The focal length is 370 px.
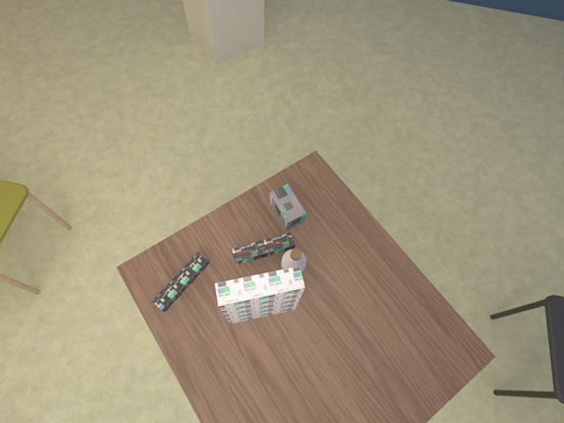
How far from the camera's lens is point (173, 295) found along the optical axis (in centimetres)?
108.9

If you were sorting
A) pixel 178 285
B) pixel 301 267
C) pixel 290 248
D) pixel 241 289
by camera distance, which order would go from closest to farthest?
pixel 241 289 → pixel 301 267 → pixel 178 285 → pixel 290 248

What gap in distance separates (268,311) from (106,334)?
124.2cm

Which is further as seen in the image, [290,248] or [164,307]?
[290,248]

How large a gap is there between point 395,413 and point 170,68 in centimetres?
255.9

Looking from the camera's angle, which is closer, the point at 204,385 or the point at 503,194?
the point at 204,385

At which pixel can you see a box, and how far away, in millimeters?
(263, 249), 1163 millimeters

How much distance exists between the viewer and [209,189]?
2.262 metres

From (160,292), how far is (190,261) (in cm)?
12.4

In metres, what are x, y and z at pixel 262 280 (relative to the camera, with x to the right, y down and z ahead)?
(-0.046, 0.163, 0.861)

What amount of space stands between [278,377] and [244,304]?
0.303 metres

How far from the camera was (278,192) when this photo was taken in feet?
3.975

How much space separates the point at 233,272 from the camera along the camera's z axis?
3.817 feet

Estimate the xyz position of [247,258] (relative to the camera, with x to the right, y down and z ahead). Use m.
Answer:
(-0.109, 0.147, 1.147)

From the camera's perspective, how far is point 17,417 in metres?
1.708

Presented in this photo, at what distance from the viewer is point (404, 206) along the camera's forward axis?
2.281m

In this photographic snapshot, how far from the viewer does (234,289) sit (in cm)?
84.9

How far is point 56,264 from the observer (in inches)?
79.51
